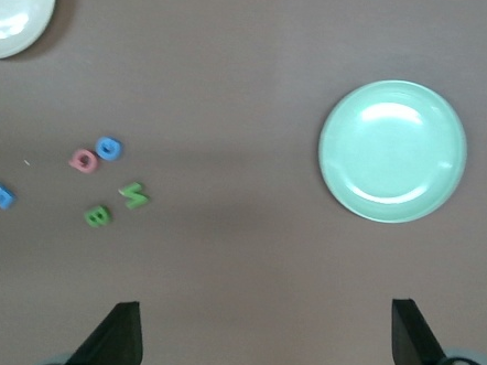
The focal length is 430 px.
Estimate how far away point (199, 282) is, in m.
0.637
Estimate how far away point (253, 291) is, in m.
0.636
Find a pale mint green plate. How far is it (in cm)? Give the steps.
Position in the image: (393, 139)
Edges: (320, 151), (465, 151)
Size in pixels = 465 - 320 = 145 px
Real size ≈ 20.1 cm
Distance from the camera = focal length × real size / size in pixels = 430 × 20.1 / 145 = 59.6 cm
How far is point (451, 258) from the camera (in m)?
0.625
